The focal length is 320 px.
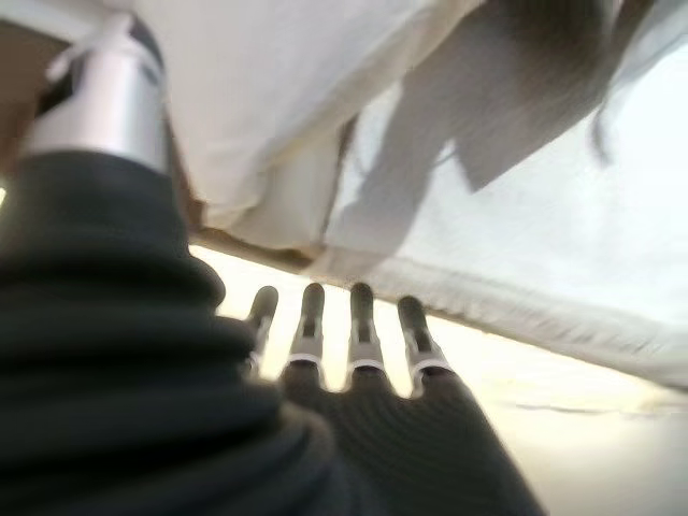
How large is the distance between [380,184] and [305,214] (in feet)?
0.232

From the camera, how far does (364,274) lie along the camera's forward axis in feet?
1.293

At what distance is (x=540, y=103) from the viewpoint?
0.989ft

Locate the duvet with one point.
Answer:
(516, 238)

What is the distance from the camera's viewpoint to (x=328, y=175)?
0.900ft

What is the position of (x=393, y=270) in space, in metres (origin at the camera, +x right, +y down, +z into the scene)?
(0.092, 0.015, 0.391)

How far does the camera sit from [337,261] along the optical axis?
1.244 ft

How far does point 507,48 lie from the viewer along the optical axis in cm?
28.5

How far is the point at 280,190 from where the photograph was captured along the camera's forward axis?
272 millimetres

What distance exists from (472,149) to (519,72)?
0.079m

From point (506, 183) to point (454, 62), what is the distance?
0.125 metres

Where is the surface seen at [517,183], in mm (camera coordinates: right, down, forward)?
(200, -74, 324)

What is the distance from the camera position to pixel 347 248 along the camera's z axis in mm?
352

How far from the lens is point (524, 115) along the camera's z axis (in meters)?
0.301

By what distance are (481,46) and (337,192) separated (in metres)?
0.178
